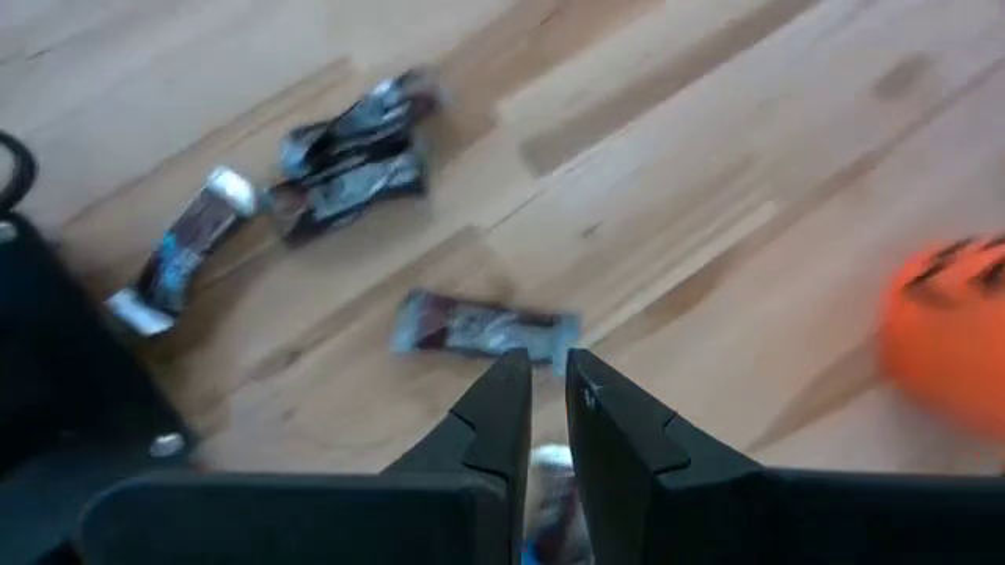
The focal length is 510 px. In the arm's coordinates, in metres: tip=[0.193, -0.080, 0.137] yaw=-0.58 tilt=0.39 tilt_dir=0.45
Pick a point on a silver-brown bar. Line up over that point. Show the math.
Silver-brown bar: pixel (478, 327)
Going straight down, the gripper lands at: (467, 320)
Error right in the picture ≈ 0.005 m
Error up in the picture ≈ -0.003 m
Picture right, in the arm's axes = (cos(yaw), sin(yaw)) = (cos(-0.58), sin(-0.58)) = (0.836, -0.548)
Picture up, in the arm's axes = (-sin(yaw), cos(yaw)) = (0.548, 0.836)
Move = error right × picture right + error up × picture up = 0.005 × (0.836, -0.548) + (-0.003) × (0.548, 0.836) = (0.003, -0.005) m
New position = tip + move = (0.193, -0.080) + (0.003, -0.005) = (0.196, -0.085) m
Length of the move = √(0.003² + (-0.005)²) = 0.006 m
Lined up to begin with (within 0.02 m)? 0.006 < 0.02, so yes
